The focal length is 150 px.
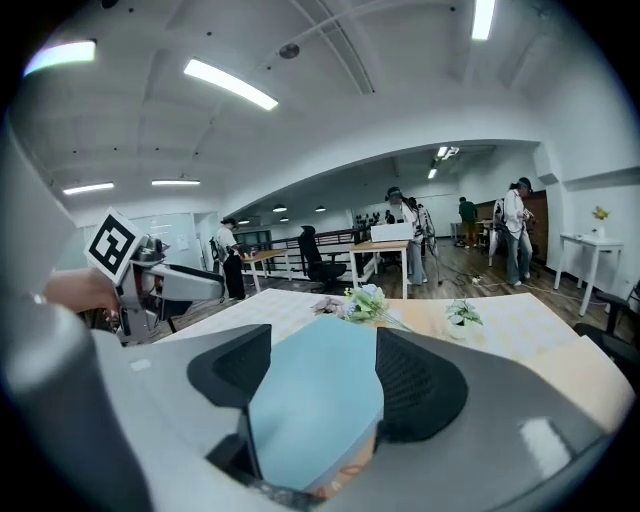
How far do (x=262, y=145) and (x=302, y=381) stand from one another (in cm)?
430.1

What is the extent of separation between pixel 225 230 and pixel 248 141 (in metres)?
2.506

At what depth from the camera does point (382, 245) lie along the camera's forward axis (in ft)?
6.370

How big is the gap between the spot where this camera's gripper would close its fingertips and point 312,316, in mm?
420

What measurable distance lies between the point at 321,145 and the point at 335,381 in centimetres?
312.4

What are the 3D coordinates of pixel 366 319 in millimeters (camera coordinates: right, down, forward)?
(130, 193, 420)

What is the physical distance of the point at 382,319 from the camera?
0.406 m

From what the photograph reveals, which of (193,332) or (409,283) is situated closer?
(193,332)

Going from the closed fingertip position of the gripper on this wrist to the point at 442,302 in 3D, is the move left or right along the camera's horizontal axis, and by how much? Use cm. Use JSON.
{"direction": "right", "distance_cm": 39.6}

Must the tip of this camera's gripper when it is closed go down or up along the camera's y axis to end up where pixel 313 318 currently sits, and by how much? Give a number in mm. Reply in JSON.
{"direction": "down", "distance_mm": 160}

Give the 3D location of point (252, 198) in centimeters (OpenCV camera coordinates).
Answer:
(-185.1, -148.0, 366.6)

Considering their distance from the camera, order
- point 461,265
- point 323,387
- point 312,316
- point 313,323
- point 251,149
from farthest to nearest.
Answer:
point 251,149, point 461,265, point 312,316, point 313,323, point 323,387

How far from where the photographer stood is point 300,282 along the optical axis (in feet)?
10.632

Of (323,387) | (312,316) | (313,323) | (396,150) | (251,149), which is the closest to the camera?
(323,387)

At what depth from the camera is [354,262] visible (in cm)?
209.0

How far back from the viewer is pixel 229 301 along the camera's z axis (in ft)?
8.447

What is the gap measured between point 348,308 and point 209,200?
5666 millimetres

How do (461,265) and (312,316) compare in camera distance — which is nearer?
(312,316)

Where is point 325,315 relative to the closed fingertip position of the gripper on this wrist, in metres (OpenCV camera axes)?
(0.015, 0.105, 0.270)

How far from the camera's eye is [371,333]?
274 millimetres

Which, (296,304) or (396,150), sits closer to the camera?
(296,304)

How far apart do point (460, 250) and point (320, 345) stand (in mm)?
5112

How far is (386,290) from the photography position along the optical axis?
2187 millimetres

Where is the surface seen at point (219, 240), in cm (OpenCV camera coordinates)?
(-170.0, -23.0, 221.7)

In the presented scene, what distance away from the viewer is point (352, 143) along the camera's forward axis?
7.089 ft

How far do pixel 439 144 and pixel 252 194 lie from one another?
4099 mm

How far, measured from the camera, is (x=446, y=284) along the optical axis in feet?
6.291
